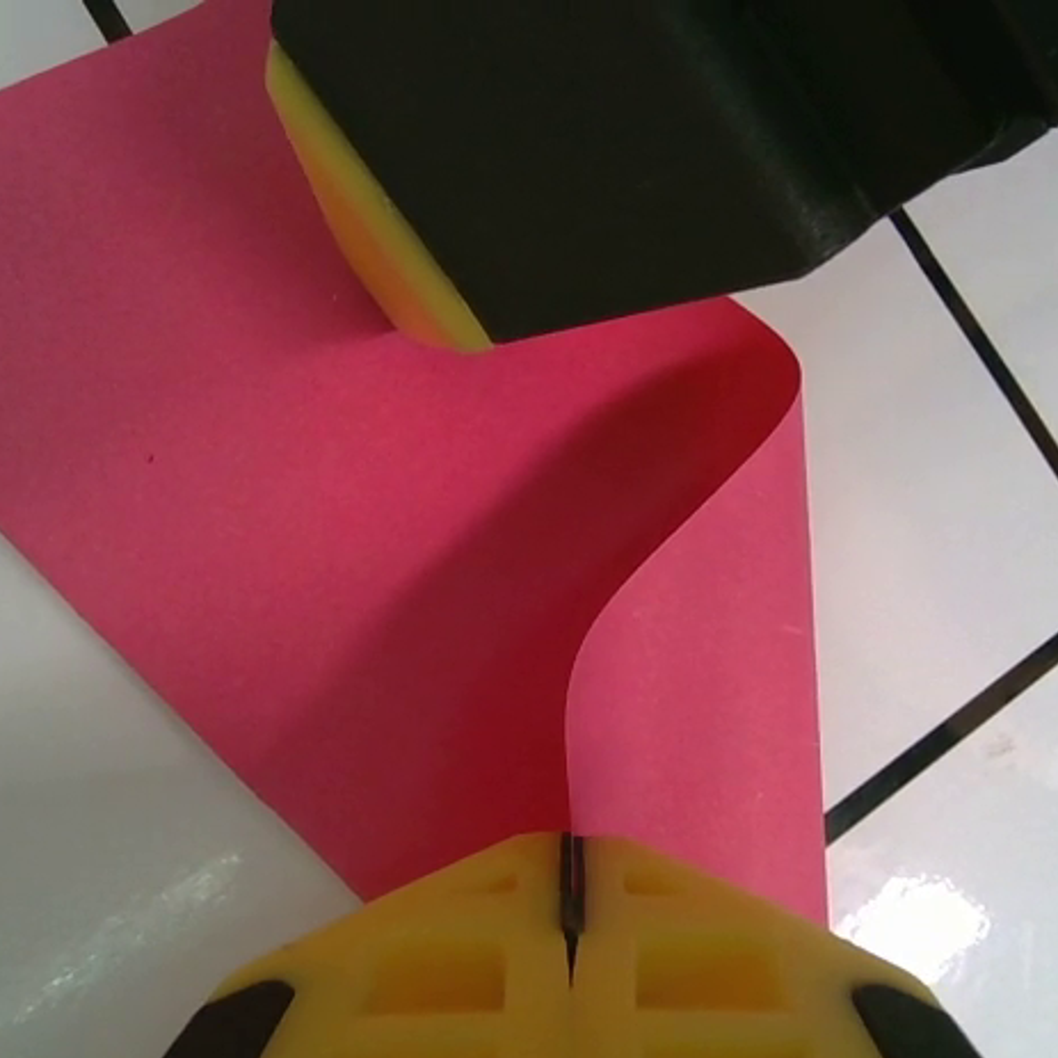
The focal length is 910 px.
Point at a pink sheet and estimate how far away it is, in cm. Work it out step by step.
Pixel: (465, 604)
Edge pixels: (29, 80), (821, 871)
Size in pixels = sqrt((821 - 29)^2 + (871 - 80)^2) = 1119 px
Actual size: about 15.5 cm
Depth = focal length * actual size / size in pixels = 910 * 15.5 / 1119 = 12.6 cm
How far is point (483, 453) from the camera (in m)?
0.13
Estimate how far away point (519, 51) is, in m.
0.07
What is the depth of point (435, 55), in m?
0.08
